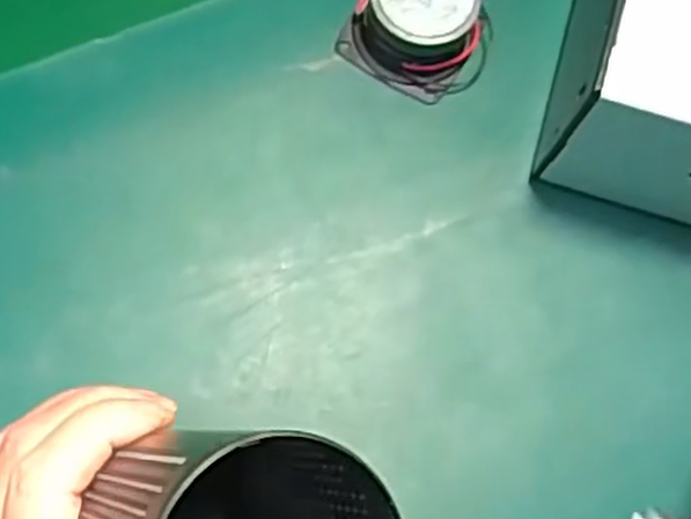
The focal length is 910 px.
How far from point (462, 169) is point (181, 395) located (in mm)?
148

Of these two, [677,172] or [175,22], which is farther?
[175,22]

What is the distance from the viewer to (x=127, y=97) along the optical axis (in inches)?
14.67

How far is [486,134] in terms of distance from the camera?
1.269 ft

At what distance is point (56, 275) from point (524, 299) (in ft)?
0.609

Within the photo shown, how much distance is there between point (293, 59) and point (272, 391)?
0.143 meters

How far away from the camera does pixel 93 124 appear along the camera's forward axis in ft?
1.210

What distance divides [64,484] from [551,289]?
0.700 ft

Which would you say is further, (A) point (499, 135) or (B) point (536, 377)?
(A) point (499, 135)

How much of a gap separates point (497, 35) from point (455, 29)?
45mm

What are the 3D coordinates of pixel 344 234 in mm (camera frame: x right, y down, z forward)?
(0, -10, 371)

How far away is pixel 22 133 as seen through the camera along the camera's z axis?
365mm

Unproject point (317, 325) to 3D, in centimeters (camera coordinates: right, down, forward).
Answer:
(-1.1, 2.6, 35.9)

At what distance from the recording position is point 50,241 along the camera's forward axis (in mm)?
358

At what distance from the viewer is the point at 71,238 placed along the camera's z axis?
0.359m

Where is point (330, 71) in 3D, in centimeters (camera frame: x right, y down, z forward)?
(-0.6, -8.1, 39.0)

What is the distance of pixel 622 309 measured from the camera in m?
0.368

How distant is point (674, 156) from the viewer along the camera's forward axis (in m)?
0.337

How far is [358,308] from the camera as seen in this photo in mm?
361

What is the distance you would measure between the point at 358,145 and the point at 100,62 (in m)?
0.113
